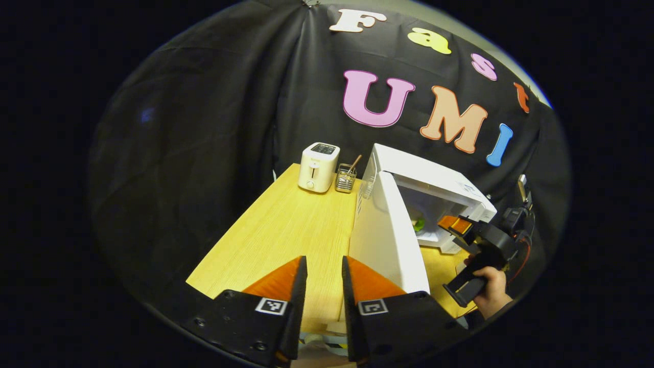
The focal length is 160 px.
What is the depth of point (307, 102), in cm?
67.8
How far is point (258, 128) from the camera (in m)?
0.625
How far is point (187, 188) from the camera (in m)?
0.369
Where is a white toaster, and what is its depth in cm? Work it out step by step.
Position in the image: (321, 152)
Edge pixels: (300, 163), (335, 171)
Size in the image = sqrt((335 - 300)**2 + (171 - 163)**2) = 36 px
Real size ~ 12.9 cm
Distance from the camera = focal length * real size / size in the image = 160 * 12.9 / 36 = 57.3 cm
